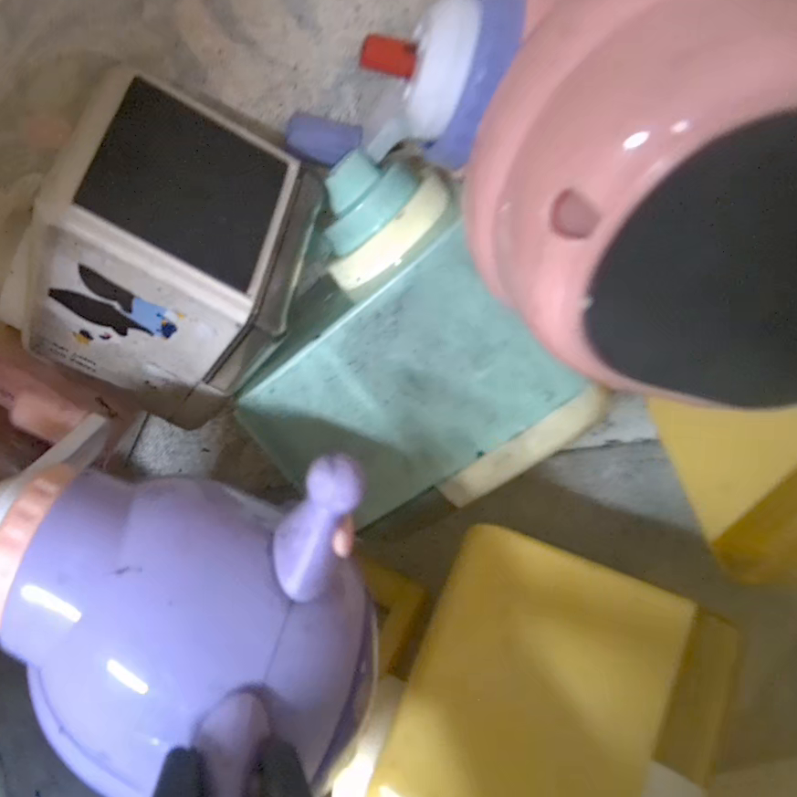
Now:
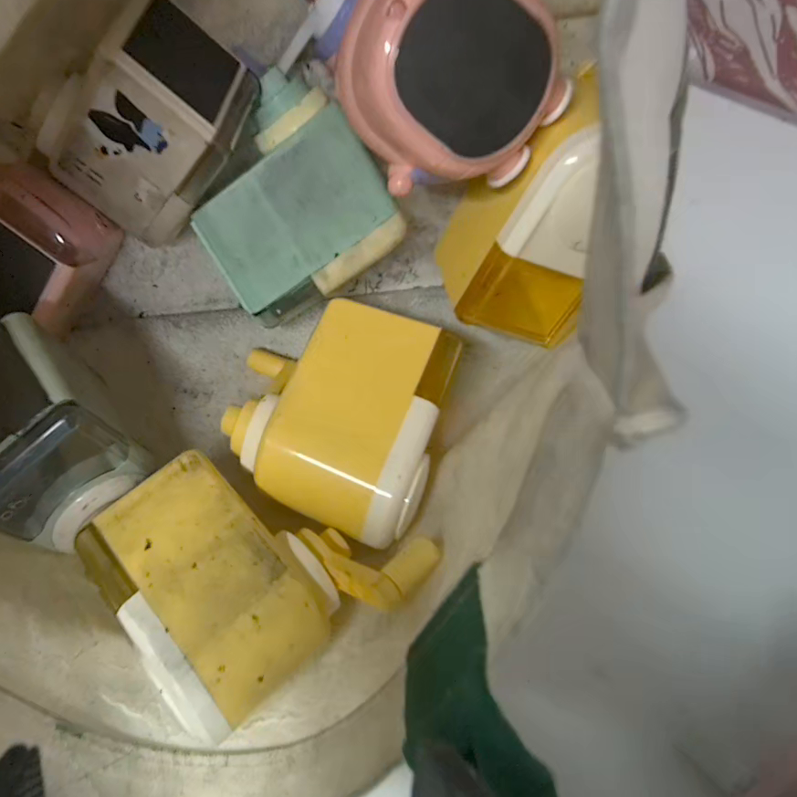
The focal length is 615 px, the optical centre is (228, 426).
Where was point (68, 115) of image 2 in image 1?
[27, 289]
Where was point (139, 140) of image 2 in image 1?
[132, 323]
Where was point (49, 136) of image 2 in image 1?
[14, 309]
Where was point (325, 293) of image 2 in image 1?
[461, 506]
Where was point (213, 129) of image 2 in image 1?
[247, 299]
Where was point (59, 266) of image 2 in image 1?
hidden
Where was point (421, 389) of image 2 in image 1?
[664, 745]
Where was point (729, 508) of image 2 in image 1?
out of view
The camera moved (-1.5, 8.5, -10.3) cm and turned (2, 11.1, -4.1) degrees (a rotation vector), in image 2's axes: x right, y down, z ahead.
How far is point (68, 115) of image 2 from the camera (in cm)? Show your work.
Same point in image 1: (27, 289)
Lens distortion: small, but non-square pixels can throw off triangulation
Depth ~ 24.7 cm
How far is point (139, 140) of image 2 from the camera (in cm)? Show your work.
Same point in image 1: (132, 323)
Lens distortion: small, but non-square pixels can throw off triangulation
Depth ~ 24.4 cm
